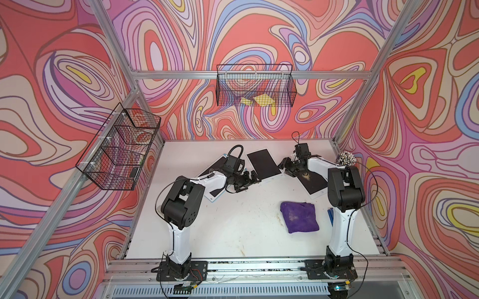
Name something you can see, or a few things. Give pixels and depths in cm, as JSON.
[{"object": "purple microfiber cloth", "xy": [299, 216], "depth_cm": 84.9}, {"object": "yellow cloth in basket", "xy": [263, 100], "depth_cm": 92.5}, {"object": "aluminium base rail", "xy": [283, 278], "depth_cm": 74.2}]
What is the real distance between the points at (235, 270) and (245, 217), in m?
0.227
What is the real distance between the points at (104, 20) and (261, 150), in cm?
94.9
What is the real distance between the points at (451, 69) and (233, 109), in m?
0.884
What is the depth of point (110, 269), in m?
0.770
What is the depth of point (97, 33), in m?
0.720
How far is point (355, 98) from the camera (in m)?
1.028
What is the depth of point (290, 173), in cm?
96.5
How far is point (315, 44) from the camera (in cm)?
83.7
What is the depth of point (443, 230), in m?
0.605
